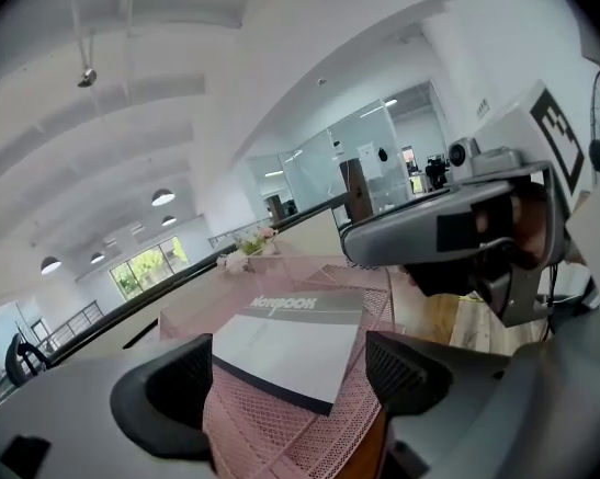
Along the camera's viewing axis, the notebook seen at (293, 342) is 16.2 centimetres out.
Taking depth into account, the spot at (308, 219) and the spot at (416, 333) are 71.0 centimetres apart.
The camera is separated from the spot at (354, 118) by 278.2 centimetres.
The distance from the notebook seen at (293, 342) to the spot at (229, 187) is 378.0 centimetres.
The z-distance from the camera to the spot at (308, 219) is 90.0 centimetres.
